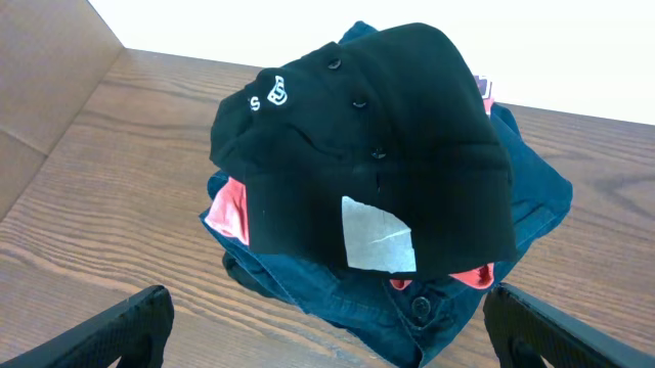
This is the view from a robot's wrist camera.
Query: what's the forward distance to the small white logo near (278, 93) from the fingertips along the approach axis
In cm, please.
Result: About 18.4 cm.
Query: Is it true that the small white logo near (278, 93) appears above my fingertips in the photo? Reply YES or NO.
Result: YES.
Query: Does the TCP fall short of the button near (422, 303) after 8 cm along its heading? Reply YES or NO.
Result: YES.
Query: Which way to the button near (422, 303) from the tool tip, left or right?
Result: Right.
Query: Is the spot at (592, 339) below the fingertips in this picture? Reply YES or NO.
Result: YES.
